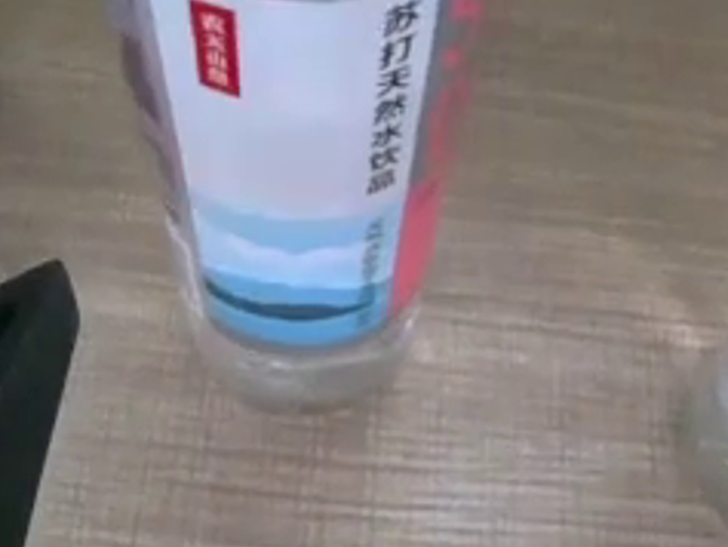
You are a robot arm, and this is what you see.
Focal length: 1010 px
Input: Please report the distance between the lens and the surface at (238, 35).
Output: 13.4 centimeters
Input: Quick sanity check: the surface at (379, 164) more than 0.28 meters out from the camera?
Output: Nope
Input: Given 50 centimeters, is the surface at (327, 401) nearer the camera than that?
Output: Yep
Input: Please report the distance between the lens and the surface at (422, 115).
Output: 15.7 centimeters
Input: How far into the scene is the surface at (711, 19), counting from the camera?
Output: 32.7 centimeters
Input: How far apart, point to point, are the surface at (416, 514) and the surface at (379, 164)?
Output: 11.3 centimeters
